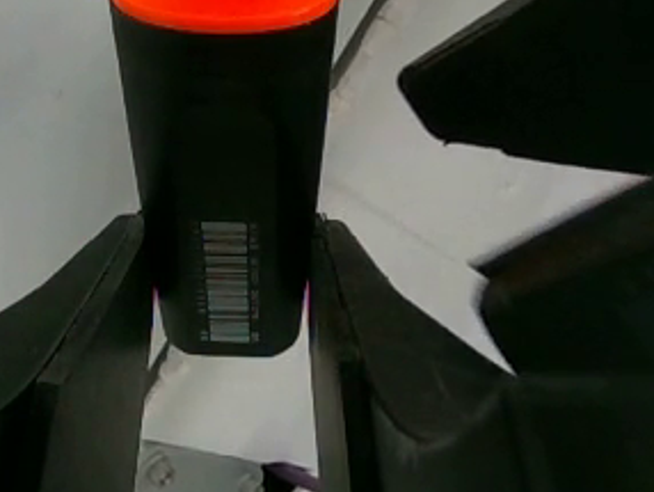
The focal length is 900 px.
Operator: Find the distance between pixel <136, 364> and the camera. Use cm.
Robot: around 13cm
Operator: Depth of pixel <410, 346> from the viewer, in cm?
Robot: around 9cm
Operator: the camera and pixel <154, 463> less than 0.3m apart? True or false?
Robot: false
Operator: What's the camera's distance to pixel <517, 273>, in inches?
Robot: around 3in
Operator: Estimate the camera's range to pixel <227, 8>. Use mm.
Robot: around 98mm
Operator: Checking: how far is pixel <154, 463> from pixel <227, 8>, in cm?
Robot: around 29cm
